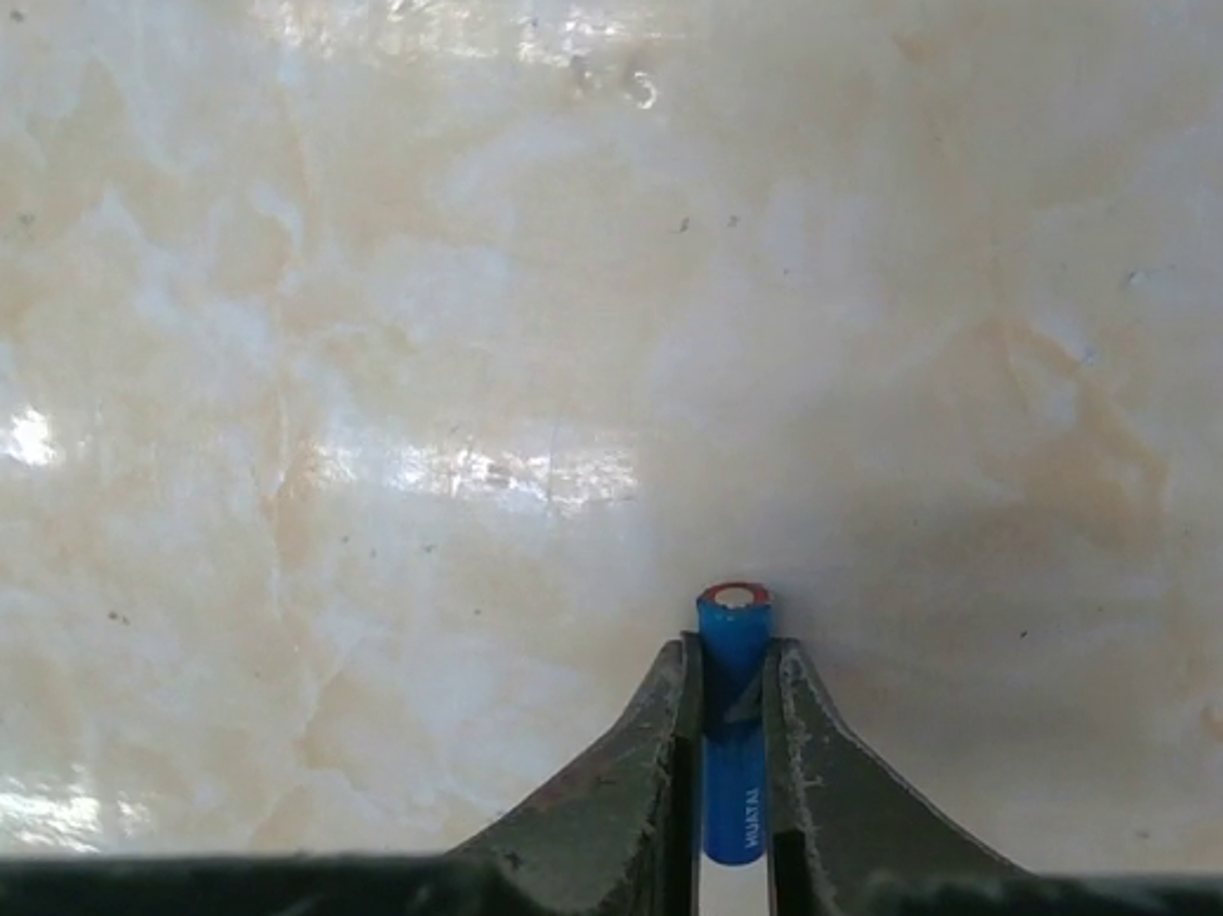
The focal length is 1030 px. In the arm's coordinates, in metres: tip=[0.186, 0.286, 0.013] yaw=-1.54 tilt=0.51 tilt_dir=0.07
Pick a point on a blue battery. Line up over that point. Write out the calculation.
Blue battery: pixel (733, 610)
Spot straight below the gripper: (739, 654)
Error right in the picture: about -0.001 m
Error up in the picture: about 0.010 m
Picture right, in the arm's axes = (cos(yaw), sin(yaw)) = (cos(-1.54), sin(-1.54)) = (0.031, -1.000)
Picture up, in the arm's axes = (-sin(yaw), cos(yaw)) = (1.000, 0.031)
Move = error right * picture right + error up * picture up = -0.001 * (0.031, -1.000) + 0.010 * (1.000, 0.031) = (0.010, 0.001) m
Goal = tip + move = (0.186, 0.286) + (0.010, 0.001) = (0.196, 0.287) m
Distance to move = sqrt(0.010^2 + 0.001^2) = 0.010 m
Already lined up (within 0.02 m)? 0.010 < 0.02, so yes
